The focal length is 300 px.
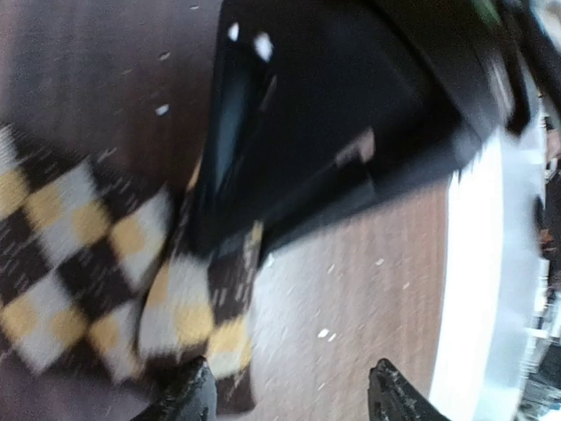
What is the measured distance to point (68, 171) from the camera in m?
0.08

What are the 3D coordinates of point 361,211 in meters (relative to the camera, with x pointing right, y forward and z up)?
(0.019, 0.069, 0.000)

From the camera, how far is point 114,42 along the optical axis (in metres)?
0.09

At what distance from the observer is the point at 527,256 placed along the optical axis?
35.4 cm

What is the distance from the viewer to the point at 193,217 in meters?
0.09

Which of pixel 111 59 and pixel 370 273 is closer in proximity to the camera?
pixel 111 59

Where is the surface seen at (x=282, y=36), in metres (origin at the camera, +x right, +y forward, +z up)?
(0.000, 0.049, 0.032)

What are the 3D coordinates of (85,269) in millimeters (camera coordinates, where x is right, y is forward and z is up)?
(-64, 83, -19)

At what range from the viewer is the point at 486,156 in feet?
0.81

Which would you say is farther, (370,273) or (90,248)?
(370,273)

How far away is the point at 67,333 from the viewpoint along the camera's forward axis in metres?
0.08

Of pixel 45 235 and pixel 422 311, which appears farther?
pixel 422 311

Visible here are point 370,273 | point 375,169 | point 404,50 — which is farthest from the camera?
point 370,273

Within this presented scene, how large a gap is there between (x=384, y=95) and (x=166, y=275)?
7.9cm

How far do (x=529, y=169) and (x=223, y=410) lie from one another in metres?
0.52

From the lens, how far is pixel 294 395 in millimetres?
129

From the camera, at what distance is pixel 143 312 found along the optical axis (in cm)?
9.0

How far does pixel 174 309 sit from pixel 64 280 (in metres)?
0.04

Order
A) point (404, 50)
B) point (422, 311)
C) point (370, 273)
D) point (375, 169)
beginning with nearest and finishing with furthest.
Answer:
point (404, 50) < point (375, 169) < point (370, 273) < point (422, 311)

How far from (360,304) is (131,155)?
0.432 feet

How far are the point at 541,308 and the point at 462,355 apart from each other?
48.6cm

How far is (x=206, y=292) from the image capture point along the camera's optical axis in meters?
0.09
